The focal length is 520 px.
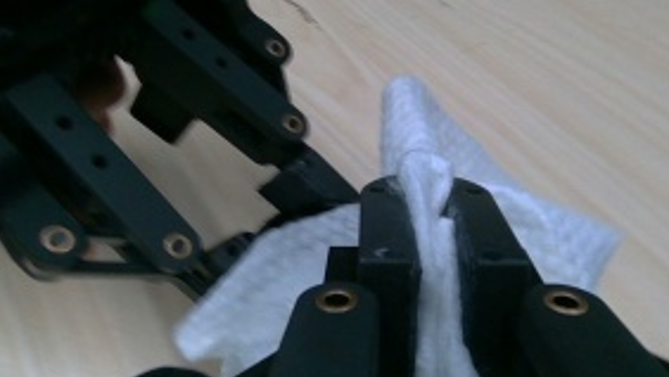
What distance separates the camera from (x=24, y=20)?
0.353 ft

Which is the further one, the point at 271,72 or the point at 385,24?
the point at 385,24

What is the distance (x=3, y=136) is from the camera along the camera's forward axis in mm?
100

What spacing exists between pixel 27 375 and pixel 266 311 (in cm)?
11.3

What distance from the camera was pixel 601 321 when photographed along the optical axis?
62 mm

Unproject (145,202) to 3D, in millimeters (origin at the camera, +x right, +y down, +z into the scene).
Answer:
(-39, 3, 111)

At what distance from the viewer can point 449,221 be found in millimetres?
94

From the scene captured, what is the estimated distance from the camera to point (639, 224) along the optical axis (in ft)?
0.676

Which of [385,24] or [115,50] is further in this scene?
[385,24]

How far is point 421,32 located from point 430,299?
238mm

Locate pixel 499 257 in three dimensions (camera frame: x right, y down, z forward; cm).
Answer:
(2.5, 1.0, 7.6)

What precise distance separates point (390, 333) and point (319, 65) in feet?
0.709

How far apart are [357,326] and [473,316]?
0.022 metres

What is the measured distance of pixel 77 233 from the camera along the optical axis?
0.106 metres

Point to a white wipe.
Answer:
(532, 240)

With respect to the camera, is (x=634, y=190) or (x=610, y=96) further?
(x=610, y=96)

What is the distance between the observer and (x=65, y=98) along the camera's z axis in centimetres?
11.0

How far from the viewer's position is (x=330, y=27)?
0.973ft
